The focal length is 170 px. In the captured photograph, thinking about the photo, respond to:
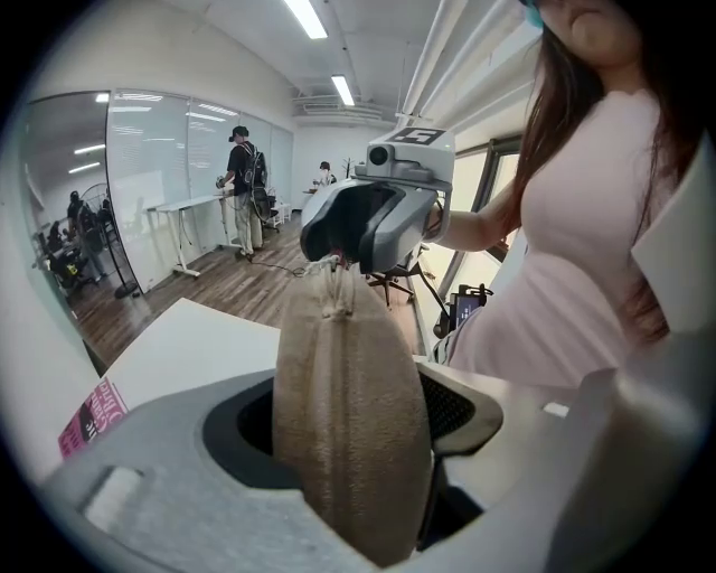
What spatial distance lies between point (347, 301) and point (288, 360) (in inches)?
1.61

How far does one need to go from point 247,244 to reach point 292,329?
3.136m

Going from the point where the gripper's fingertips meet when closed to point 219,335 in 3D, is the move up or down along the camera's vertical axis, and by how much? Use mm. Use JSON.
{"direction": "down", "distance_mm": 75}

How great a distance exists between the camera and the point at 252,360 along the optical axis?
1.012 feet

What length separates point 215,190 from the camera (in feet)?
7.511

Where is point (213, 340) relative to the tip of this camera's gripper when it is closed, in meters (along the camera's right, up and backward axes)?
(-0.358, -0.085, -0.213)

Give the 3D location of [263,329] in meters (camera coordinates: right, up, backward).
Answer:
(-0.233, -0.114, -0.379)

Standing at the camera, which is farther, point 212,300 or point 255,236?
point 255,236

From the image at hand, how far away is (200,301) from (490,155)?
350.7cm

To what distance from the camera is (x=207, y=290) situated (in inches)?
68.13

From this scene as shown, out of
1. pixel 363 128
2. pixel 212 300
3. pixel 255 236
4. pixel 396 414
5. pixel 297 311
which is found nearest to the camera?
pixel 396 414

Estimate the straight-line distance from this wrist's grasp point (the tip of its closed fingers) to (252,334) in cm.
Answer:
37.2

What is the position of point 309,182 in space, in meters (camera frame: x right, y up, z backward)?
(-1.428, 2.990, -4.468)

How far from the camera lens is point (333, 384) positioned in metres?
0.063

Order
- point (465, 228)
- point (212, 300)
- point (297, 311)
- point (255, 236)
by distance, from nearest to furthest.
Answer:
point (297, 311) < point (465, 228) < point (212, 300) < point (255, 236)

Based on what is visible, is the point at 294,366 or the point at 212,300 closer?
the point at 294,366

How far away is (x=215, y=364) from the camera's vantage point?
0.280 metres

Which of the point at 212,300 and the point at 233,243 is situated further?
the point at 233,243

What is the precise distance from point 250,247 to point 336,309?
124.25 inches

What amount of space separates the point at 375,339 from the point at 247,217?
3.146 m

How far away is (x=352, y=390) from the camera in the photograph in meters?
0.062

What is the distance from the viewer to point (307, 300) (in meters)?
0.088

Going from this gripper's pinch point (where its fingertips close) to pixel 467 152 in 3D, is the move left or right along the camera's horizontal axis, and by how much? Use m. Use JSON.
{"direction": "right", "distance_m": 1.363}

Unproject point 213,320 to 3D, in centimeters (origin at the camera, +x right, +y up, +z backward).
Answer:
(-38.9, -10.0, -36.7)

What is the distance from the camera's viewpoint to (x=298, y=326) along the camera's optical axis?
8.1 centimetres

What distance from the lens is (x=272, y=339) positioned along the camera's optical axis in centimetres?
36.1

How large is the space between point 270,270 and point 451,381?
2.584 metres
